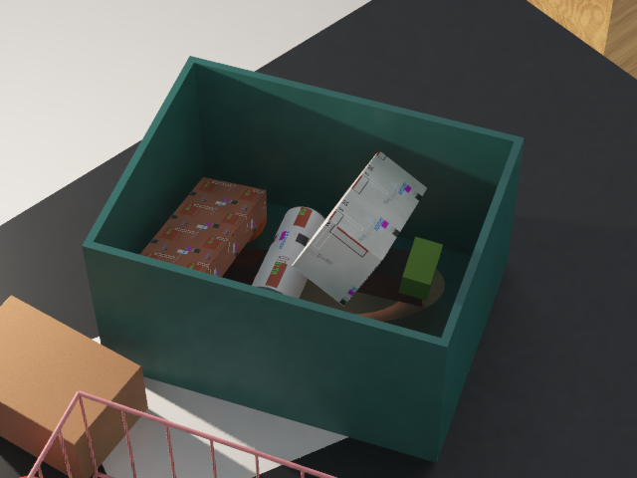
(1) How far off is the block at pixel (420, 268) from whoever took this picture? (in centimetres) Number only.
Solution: 177
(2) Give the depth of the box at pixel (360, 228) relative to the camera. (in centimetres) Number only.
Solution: 170
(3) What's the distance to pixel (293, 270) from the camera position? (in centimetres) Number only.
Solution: 179
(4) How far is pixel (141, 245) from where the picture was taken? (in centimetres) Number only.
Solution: 187
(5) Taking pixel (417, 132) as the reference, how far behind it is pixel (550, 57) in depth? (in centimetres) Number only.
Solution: 35
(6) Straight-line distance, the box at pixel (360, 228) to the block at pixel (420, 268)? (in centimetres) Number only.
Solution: 10
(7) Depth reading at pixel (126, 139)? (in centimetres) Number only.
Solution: 305
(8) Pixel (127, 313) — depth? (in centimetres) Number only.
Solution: 178
